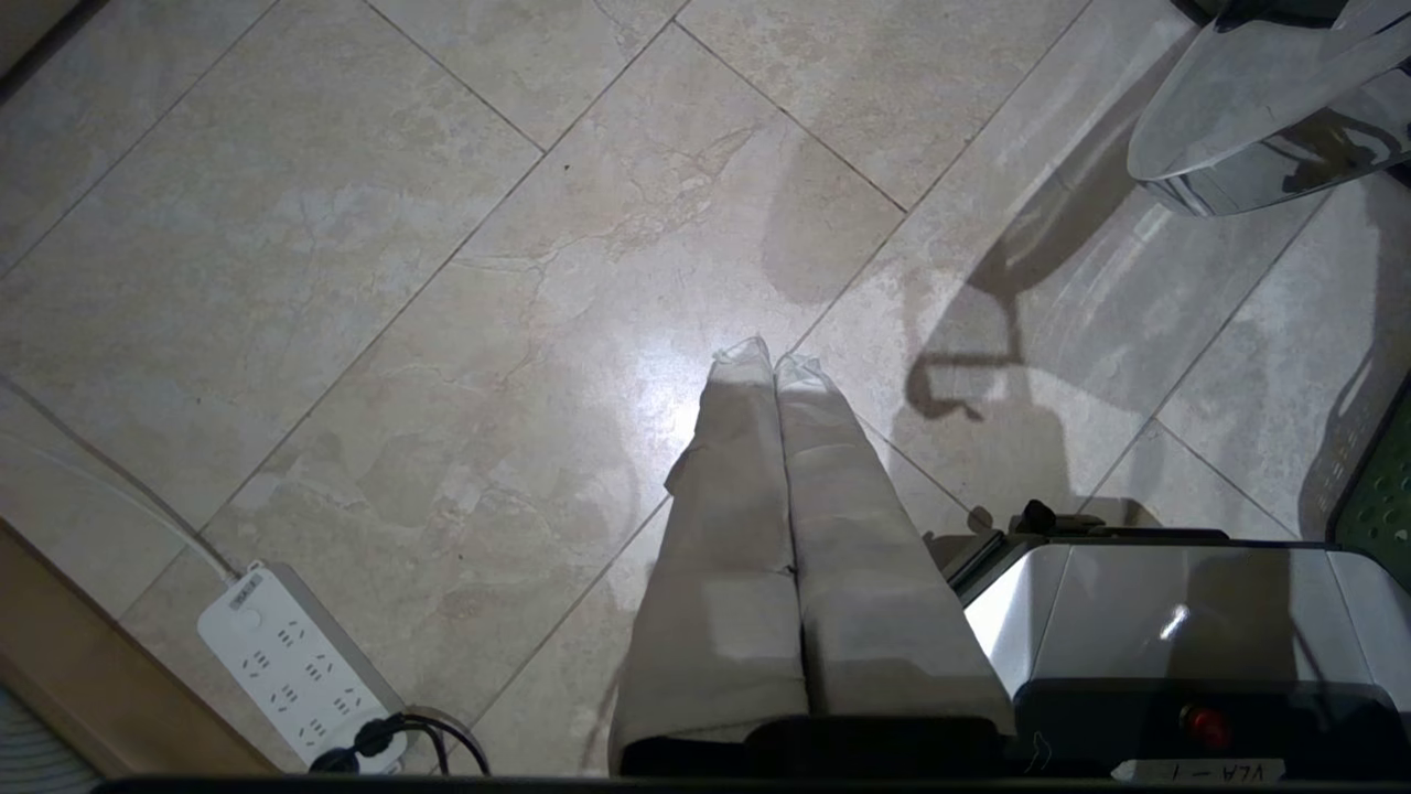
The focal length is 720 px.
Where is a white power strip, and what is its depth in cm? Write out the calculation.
Location: (291, 663)
Opposite edges: (232, 585), (356, 735)
Apparent size = sqrt((356 - 232)**2 + (735 - 585)**2) = 195 px
Real size ~ 19.2 cm
Distance from the camera = focal length * real size / apparent size = 720 * 19.2 / 195 = 70.9 cm
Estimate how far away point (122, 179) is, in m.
0.750
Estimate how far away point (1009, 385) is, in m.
0.751
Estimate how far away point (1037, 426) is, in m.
0.748
